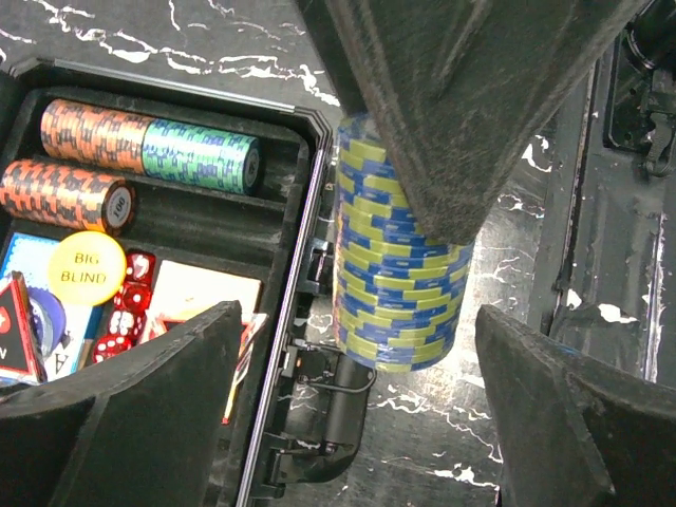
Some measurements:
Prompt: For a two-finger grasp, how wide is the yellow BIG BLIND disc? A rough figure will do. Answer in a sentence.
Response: The yellow BIG BLIND disc is roughly 5 centimetres across.

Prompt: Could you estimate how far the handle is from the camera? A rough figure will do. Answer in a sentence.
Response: The handle sits 29 centimetres from the camera.

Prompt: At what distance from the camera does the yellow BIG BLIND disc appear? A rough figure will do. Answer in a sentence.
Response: Along the camera's viewing axis, the yellow BIG BLIND disc is 29 centimetres out.

